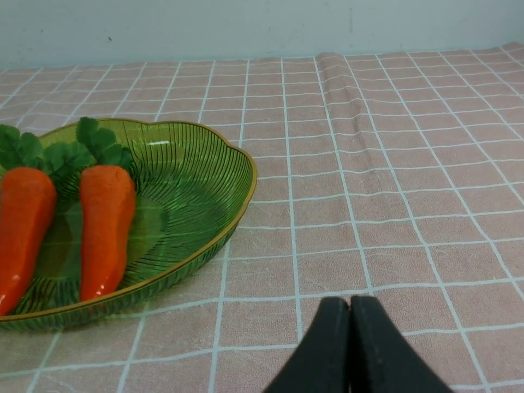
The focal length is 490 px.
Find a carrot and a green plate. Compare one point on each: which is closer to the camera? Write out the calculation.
Carrot: at (107, 187), depth ≈ 36.5 cm
Green plate: at (195, 173), depth ≈ 43.4 cm
Comparison: 36.5 < 43.4
Answer: carrot
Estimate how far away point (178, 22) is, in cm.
68.8
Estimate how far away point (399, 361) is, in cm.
8.5
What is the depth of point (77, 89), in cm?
63.2
